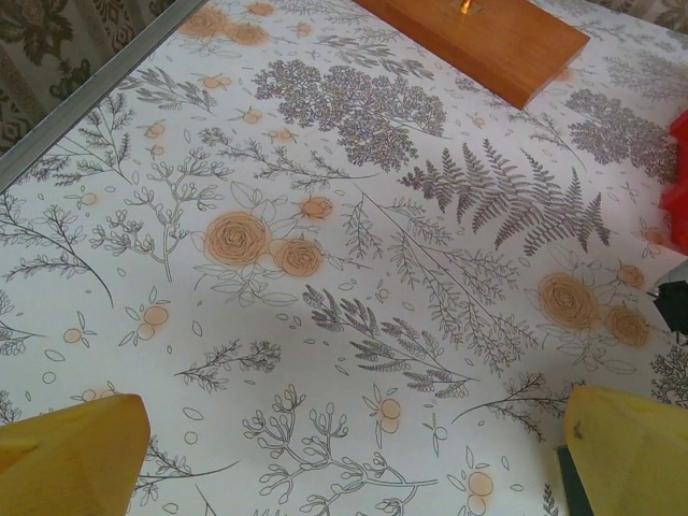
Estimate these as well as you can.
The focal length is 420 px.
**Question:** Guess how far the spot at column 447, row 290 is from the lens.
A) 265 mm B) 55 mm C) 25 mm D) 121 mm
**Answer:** A) 265 mm

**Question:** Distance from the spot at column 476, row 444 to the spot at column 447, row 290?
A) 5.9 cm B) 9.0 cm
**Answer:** B) 9.0 cm

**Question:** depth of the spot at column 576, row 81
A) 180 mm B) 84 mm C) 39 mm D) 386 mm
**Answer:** D) 386 mm

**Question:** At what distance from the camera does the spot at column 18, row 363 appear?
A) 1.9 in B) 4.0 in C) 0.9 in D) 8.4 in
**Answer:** D) 8.4 in

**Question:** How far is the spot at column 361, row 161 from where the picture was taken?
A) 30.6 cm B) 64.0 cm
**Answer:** A) 30.6 cm

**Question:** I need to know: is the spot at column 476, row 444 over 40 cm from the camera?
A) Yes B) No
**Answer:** B) No

